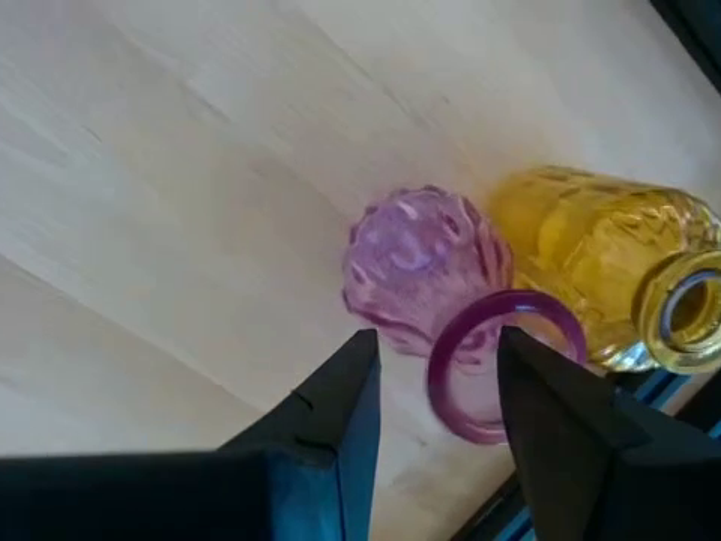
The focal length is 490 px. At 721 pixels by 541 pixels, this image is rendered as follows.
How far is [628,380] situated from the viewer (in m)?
0.227

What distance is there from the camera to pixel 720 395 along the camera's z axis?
23.4 cm

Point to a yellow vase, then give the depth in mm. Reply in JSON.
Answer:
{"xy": [616, 263], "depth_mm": 132}

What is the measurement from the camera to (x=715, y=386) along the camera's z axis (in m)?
0.236

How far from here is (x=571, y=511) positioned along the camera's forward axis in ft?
0.231

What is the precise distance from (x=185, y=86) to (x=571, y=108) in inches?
5.87

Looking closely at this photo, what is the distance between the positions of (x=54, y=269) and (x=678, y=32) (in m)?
0.262

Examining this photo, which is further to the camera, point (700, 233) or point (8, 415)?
point (8, 415)

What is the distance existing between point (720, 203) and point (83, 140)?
268 millimetres

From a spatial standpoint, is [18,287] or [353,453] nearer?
[353,453]

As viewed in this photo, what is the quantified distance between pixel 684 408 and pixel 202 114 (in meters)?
0.261

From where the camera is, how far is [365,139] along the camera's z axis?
19.0cm

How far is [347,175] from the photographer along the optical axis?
0.193 m

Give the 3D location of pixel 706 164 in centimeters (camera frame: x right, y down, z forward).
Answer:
(15.6, -4.8, 21.1)

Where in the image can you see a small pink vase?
[413, 271]

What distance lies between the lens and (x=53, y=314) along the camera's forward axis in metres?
0.194

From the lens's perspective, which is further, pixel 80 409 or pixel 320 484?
pixel 80 409

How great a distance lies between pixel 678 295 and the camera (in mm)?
127

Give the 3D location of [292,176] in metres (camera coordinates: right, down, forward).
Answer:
(-0.026, -0.036, 0.190)
